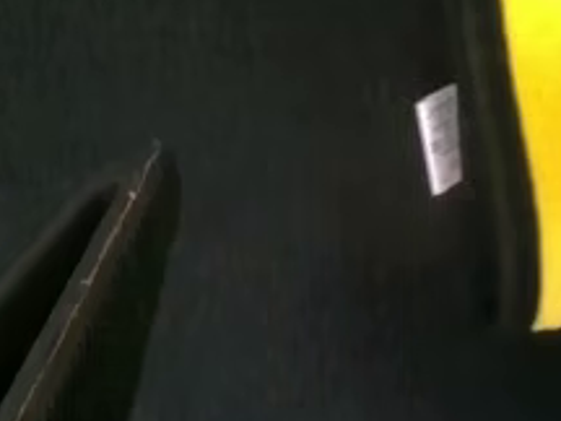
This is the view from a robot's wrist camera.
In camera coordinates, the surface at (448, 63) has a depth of 21 cm.
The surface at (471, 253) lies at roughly 22 cm from the camera.
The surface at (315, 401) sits 23 cm from the camera.
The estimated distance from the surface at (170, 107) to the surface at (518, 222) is 9 cm.
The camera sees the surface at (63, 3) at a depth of 22 cm.
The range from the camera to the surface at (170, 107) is 22 cm.
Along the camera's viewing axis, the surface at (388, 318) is 22 cm out.
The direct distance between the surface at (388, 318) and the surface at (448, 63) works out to 7 cm.
